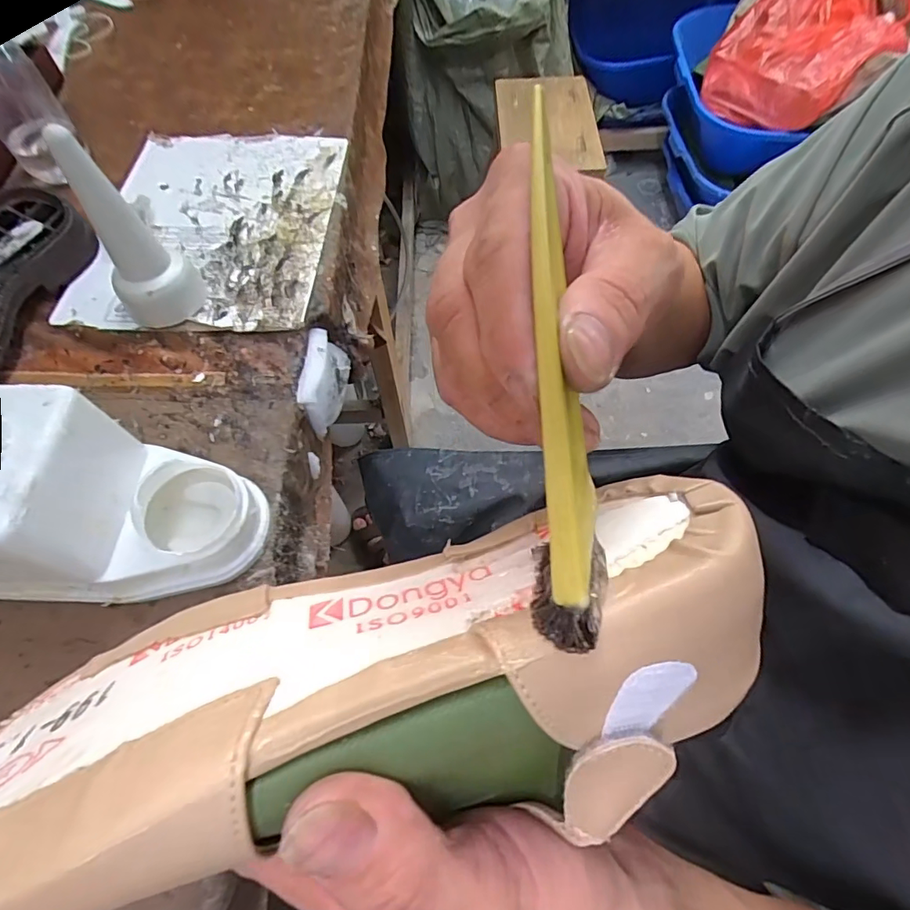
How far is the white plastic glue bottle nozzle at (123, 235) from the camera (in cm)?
41.1
